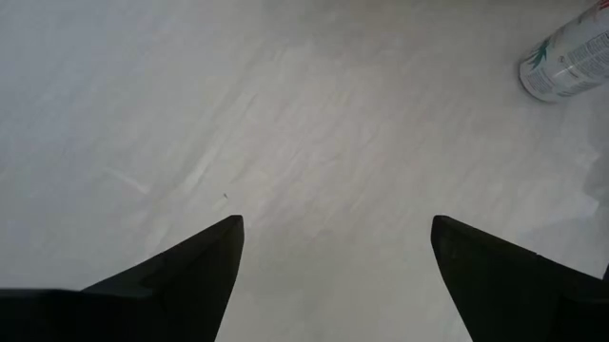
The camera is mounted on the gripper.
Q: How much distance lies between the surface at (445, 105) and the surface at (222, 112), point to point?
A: 0.197 m
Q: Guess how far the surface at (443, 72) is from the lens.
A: 0.280 m
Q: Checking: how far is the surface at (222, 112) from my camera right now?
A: 0.257 m
